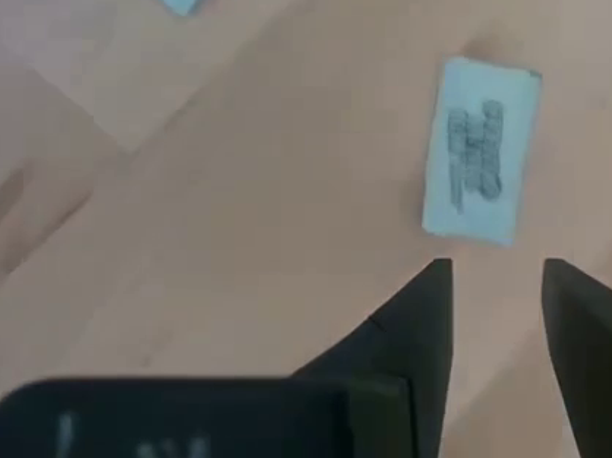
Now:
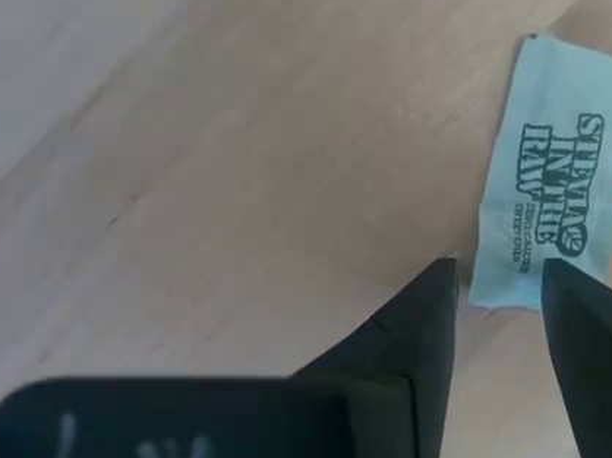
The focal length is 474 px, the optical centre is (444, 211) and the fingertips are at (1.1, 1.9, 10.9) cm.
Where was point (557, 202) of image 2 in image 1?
[477, 162]
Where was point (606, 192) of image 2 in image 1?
[510, 154]
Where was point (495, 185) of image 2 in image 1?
[434, 154]
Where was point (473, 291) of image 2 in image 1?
[425, 223]
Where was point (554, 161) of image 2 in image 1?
[472, 136]
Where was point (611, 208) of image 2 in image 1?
[515, 167]
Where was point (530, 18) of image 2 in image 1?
[448, 46]
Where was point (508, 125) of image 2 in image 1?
[439, 116]
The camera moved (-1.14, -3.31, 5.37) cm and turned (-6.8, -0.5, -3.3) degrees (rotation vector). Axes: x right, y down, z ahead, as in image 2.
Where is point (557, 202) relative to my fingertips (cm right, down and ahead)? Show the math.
Same point in image 1: (477, 162)
Lens distortion: small
Without the rotation = (477, 162) rotated by (6.8, 0.5, 3.3) degrees = (486, 106)
Shift in y = 106 - 202 = -96 px
Pixels from centre = 106 - 211 = -105 px
Depth = (focal length · move down - pixels from centre · move ahead) / shift = (474 · (-3.31) - (-105) · 5.37) / (-96) = (-1568.94 - (-563.85)) / (-96) = -1005.09 / (-96) = 10.5 cm
Right of the camera = (x - centre x) · depth / focal length = (557 - 444) · 10.5 / 474 = 2.5 cm
Down from the camera = (y - centre y) · depth / focal length = (202 - 211) · 10.5 / 474 = -0.2 cm
From the fingertips = (right, down, depth) - fingertips = (2.5, -0.2, 10.5) - (1.1, 1.9, 10.9) = (1.4, -2.1, -0.4) cm
Between the fingers? no
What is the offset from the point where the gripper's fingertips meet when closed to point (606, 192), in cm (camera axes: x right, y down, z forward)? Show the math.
Same point in image 1: (510, 154)
Lens distortion: small
Without the rotation = (510, 154) rotated by (6.8, 0.5, 3.3) degrees = (521, 100)
Shift in y = 100 - 192 = -92 px
Pixels from centre = 100 - 211 = -111 px
Depth = (focal length · move down - pixels from centre · move ahead) / shift = (474 · (-3.31) - (-111) · 5.37) / (-92) = (-1568.94 - (-596.07)) / (-92) = -972.87 / (-92) = 10.6 cm
Right of the camera = (x - centre x) · depth / focal length = (606 - 444) · 10.6 / 474 = 3.6 cm
Down from the camera = (y - centre y) · depth / focal length = (192 - 211) · 10.6 / 474 = -0.4 cm
From the fingertips = (right, down, depth) - fingertips = (3.6, -0.4, 10.6) - (1.1, 1.9, 10.9) = (2.5, -2.3, -0.3) cm
Between the fingers? no
